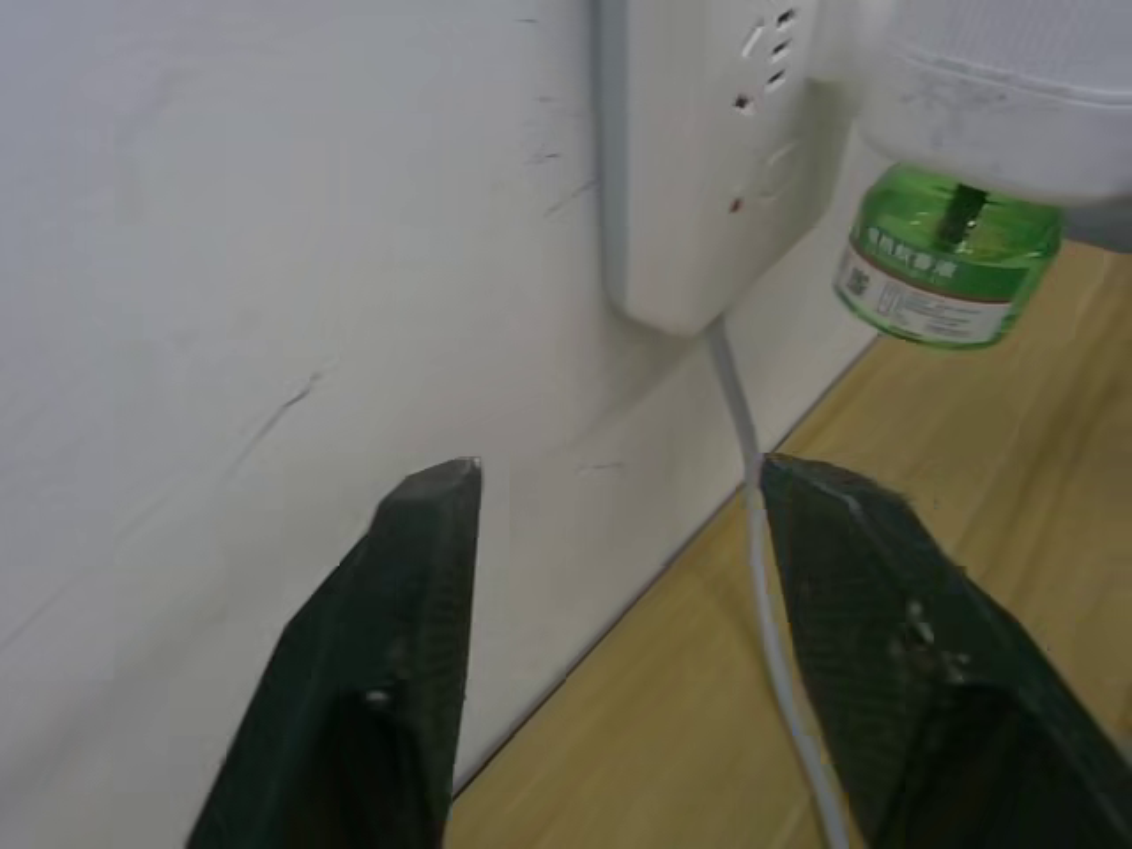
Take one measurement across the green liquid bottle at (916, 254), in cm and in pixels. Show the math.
True span ≈ 4.4 cm
Edges: (849, 235), (1034, 289)
Span in pixels = √((1034 - 849)² + (289 - 235)²) = 193 px
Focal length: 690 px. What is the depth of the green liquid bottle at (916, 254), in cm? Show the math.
Distance from the camera = focal length × true span / span in pixels = 690 × 4.4 / 193 = 15.7 cm
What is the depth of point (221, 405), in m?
0.126
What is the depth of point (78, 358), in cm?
10.5
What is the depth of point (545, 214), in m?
0.167
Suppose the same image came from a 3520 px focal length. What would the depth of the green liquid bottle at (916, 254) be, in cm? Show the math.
Distance from the camera = focal length × true span / span in pixels = 3520 × 4.4 / 193 = 80.2 cm
